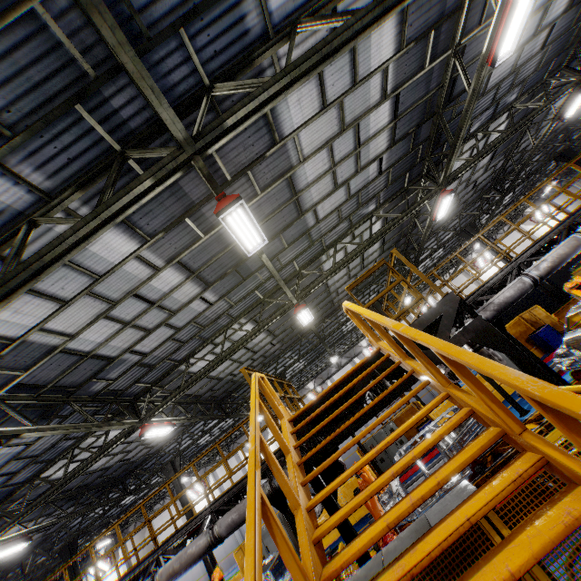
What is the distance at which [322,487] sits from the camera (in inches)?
186

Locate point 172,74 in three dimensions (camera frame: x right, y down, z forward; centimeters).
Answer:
(-191, -351, 473)

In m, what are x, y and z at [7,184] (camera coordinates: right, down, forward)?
(-4.39, -1.64, 4.51)

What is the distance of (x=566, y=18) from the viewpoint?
1024 cm

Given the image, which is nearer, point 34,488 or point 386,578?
point 386,578

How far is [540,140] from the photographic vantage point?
14969mm

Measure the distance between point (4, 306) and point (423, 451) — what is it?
7710 mm

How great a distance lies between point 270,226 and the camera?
8992mm

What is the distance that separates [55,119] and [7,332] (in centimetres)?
487

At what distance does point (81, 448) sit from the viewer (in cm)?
1148

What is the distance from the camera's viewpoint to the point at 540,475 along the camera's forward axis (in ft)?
19.4

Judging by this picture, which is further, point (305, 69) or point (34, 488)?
point (34, 488)

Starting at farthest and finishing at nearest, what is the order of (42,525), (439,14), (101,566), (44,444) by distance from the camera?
(101,566) > (42,525) > (44,444) > (439,14)

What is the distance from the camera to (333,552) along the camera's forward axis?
489 inches

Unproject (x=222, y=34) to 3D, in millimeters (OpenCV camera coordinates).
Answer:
(-1102, -4165, 4734)

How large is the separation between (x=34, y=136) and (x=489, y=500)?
22.4ft

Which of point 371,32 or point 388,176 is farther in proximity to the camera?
point 388,176

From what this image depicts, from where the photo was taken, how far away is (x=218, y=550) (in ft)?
94.0

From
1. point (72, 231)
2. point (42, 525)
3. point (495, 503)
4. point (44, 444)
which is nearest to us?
point (495, 503)

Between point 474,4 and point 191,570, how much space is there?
43252mm

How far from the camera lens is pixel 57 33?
3.66 m

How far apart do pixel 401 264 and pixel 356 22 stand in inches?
657

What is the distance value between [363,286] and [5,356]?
16783 mm
